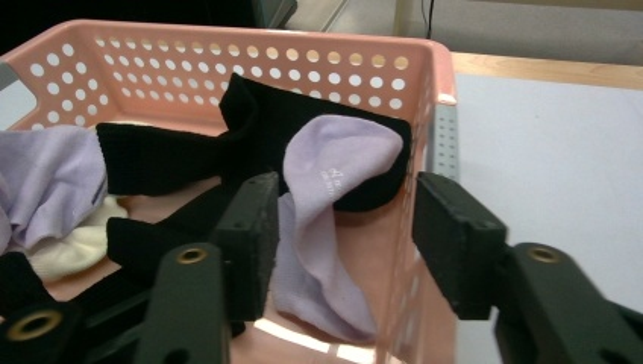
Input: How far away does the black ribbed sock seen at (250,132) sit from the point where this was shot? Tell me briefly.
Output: Its depth is about 21.3 cm.
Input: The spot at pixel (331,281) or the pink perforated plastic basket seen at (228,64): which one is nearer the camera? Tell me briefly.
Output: The spot at pixel (331,281), it seems.
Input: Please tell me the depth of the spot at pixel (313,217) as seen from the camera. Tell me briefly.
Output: 15.6 cm from the camera.
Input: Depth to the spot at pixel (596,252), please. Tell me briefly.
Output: The camera is 19.3 cm from the spot at pixel (596,252).
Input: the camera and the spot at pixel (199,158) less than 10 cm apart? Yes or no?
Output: No
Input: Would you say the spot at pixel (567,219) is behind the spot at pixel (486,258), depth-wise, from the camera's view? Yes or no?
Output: Yes
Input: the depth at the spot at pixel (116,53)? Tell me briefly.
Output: It's 26.9 cm away.
